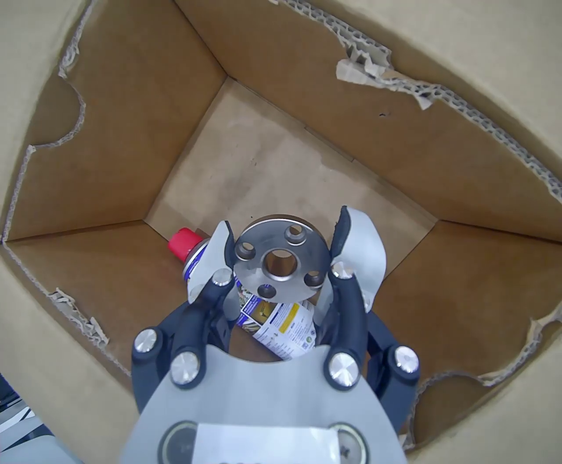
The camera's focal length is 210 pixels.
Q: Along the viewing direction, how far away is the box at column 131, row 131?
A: 7.2 inches.
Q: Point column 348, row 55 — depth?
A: 3.6 inches.
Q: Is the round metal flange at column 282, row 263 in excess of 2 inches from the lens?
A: Yes.
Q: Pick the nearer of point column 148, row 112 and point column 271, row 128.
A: Point column 148, row 112.
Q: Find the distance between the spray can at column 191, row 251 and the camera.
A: 8.6 inches.
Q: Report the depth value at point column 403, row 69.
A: 3.3 inches.
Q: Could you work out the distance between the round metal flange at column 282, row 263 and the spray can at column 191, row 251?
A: 5.4 inches.
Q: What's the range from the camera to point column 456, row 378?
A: 4.2 inches.
